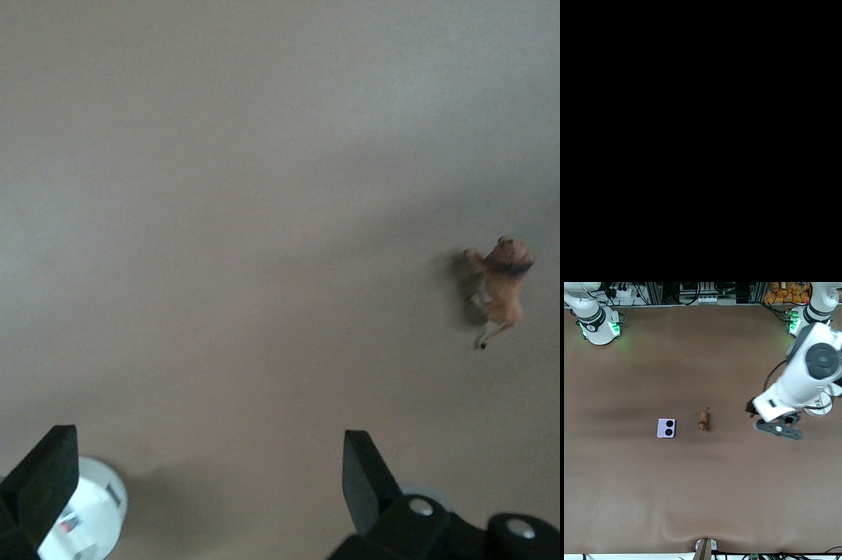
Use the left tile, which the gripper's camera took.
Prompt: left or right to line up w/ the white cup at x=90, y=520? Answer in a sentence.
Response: The side of the gripper that the white cup at x=90, y=520 is on is the left.

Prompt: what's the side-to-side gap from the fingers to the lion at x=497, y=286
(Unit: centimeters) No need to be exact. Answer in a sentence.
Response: The arm's lateral step to align the jaws with the lion at x=497, y=286 is 26 cm right.

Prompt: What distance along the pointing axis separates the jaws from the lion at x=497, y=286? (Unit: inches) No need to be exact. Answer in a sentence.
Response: Along where the gripper points, the separation between its tips and the lion at x=497, y=286 is 11 in.

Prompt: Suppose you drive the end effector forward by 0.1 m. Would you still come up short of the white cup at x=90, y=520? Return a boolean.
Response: True

